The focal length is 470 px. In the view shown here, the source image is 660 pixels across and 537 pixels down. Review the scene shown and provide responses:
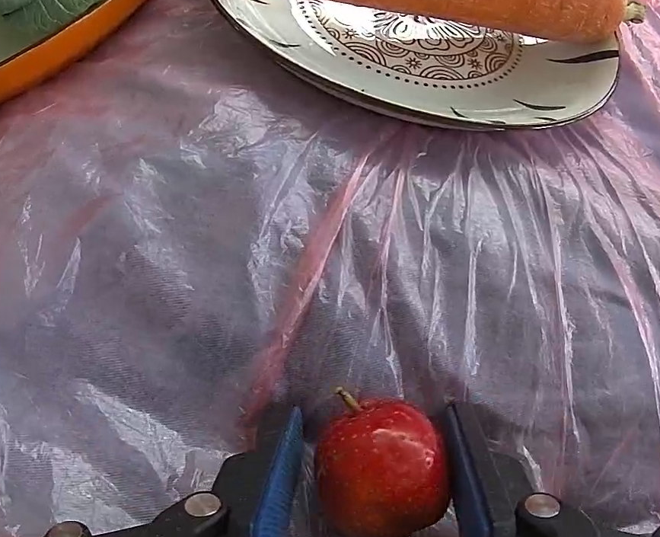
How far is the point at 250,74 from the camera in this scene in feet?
0.481

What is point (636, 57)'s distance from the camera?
0.178 metres

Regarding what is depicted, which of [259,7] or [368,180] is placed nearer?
[368,180]

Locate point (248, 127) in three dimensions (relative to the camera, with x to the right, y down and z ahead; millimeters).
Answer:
(-25, -43, 136)

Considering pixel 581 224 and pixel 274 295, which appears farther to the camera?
pixel 581 224

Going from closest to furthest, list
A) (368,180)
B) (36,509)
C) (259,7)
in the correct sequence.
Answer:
(36,509) < (368,180) < (259,7)

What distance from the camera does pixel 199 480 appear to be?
9.7cm

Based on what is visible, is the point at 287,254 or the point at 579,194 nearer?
the point at 287,254

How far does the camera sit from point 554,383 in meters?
0.118

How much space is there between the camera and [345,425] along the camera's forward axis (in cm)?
9.9

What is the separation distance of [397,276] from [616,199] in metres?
0.091

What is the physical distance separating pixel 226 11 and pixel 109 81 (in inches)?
1.87

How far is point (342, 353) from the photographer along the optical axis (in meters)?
0.115

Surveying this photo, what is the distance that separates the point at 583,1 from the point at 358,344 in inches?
6.50

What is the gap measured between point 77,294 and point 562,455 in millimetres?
137

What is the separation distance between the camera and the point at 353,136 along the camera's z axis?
0.142 metres

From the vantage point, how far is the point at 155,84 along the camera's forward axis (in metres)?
0.142

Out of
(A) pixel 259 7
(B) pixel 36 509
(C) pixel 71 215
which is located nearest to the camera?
(B) pixel 36 509

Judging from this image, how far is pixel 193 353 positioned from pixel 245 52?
106mm

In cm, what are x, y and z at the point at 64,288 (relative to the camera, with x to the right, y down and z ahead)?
(-6.9, 0.4, 10.7)

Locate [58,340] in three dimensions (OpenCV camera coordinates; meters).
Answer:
(-0.068, 0.017, 0.102)

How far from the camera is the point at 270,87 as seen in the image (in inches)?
5.71

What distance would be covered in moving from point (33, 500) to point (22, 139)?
112 millimetres
